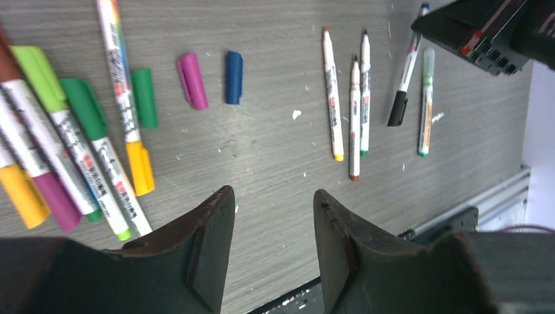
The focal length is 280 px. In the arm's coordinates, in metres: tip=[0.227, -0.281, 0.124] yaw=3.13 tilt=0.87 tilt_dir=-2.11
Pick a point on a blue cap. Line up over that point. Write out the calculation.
Blue cap: at (233, 70)
Where the gripper would land: (210, 163)
Offset right in the image ≈ 0.017 m
Offset up in the image ≈ 0.076 m
Image right, in the arm's axes = (cos(yaw), sin(yaw)) = (cos(3.13), sin(3.13)) = (-1.000, 0.012)
Image up, in the arm's axes = (-sin(yaw), cos(yaw)) = (-0.012, -1.000)
Move = offset right * image right + offset up * image up = 0.017 * (-1.000, 0.012) + 0.076 * (-0.012, -1.000) = (-0.018, -0.076) m
Goal = tip + move = (0.227, -0.281) + (-0.018, -0.076) = (0.209, -0.357) m
Distance to move = sqrt((-0.018)^2 + (-0.076)^2) = 0.078 m
Lined up already (within 0.02 m)? 0.078 >= 0.02, so no
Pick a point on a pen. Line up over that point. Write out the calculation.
Pen: at (399, 104)
Where the gripper would land: (210, 163)
Offset right in the image ≈ 0.212 m
Offset up in the image ≈ 0.053 m
Image right, in the arm's axes = (cos(yaw), sin(yaw)) = (cos(3.13), sin(3.13)) = (-1.000, 0.012)
Image up, in the arm's axes = (-sin(yaw), cos(yaw)) = (-0.012, -1.000)
Move = offset right * image right + offset up * image up = 0.212 * (-1.000, 0.012) + 0.053 * (-0.012, -1.000) = (-0.213, -0.050) m
Goal = tip + move = (0.227, -0.281) + (-0.213, -0.050) = (0.014, -0.331) m
Distance to move = sqrt((-0.213)^2 + (-0.050)^2) = 0.219 m
Lined up already (within 0.02 m)? 0.219 >= 0.02, so no
